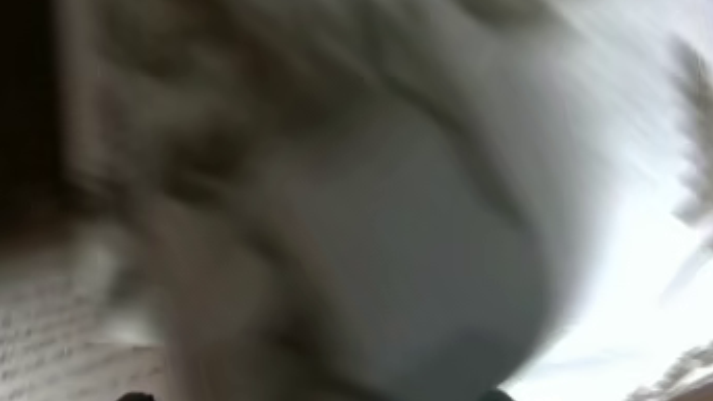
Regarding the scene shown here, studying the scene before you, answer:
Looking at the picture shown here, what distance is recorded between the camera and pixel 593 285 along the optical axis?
0.683ft

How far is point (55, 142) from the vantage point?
0.370 feet

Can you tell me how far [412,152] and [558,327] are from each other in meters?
0.080

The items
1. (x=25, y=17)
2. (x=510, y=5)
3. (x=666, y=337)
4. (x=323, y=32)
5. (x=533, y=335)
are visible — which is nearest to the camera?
(x=25, y=17)

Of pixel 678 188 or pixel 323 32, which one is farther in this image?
pixel 678 188

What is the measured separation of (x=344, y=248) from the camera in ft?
0.504

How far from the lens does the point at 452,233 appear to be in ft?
0.559

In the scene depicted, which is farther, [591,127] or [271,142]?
[591,127]

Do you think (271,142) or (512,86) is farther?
(512,86)

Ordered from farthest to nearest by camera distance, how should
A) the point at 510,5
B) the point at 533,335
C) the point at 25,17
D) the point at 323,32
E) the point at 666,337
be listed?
the point at 666,337, the point at 533,335, the point at 510,5, the point at 323,32, the point at 25,17

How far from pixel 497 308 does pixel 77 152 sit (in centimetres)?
11.8

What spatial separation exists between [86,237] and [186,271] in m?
0.021

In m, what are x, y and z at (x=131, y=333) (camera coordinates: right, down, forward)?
(-0.044, 0.026, 0.130)

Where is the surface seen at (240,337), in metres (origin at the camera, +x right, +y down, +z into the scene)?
(-0.025, 0.029, 0.144)

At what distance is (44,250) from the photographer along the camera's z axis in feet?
0.383

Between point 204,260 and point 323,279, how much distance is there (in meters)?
0.030

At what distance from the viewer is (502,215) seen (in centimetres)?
17.8

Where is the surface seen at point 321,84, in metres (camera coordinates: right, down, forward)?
(-0.008, -0.024, 0.140)

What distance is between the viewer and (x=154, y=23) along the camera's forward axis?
117 millimetres

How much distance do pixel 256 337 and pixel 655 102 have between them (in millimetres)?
140

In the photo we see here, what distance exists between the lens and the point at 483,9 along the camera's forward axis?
0.523 ft

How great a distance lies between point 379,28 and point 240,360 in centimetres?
7.7

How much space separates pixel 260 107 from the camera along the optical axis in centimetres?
13.3
